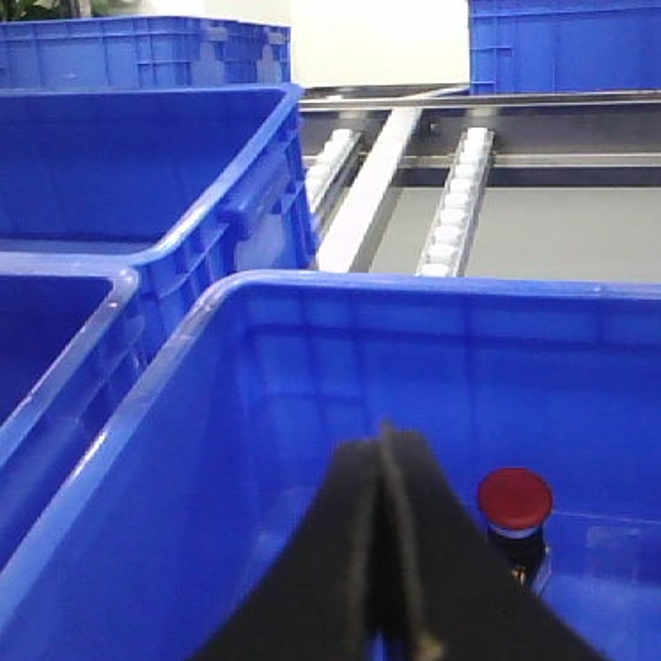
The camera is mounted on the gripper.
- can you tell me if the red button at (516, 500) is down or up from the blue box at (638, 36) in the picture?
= down
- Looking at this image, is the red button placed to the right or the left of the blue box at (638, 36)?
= left
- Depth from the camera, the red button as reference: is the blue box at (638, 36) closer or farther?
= farther
